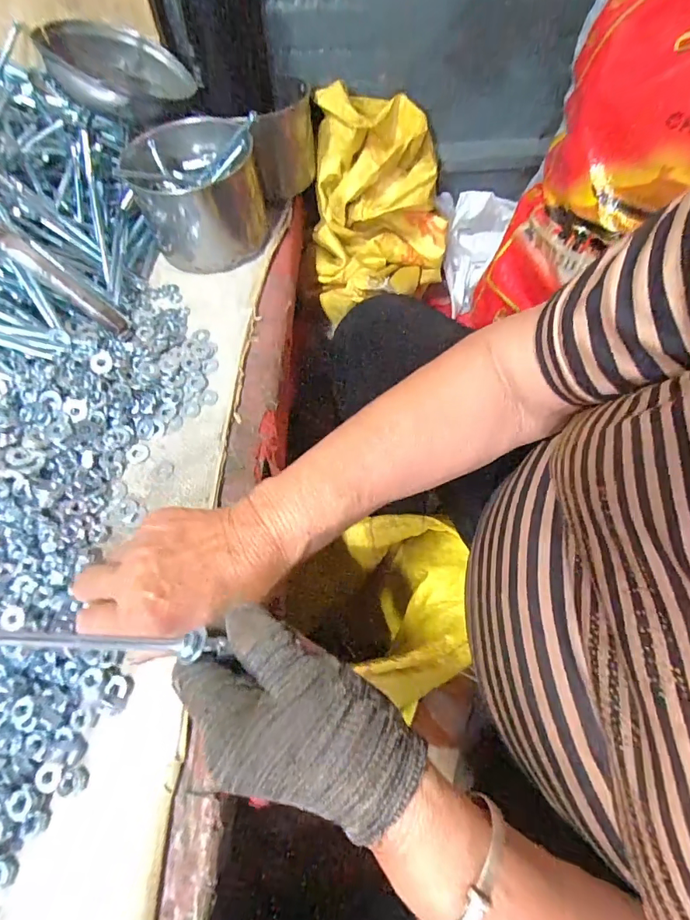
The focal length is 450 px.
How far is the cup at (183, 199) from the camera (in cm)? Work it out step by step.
Opposite edges: (199, 115), (199, 274)
Physical span ~ 17.4 cm
Span in the image = 274 - 115 = 159 px
Distance from the camera = focal length * physical span / span in the image = 450 * 17.4 / 159 = 49.2 cm
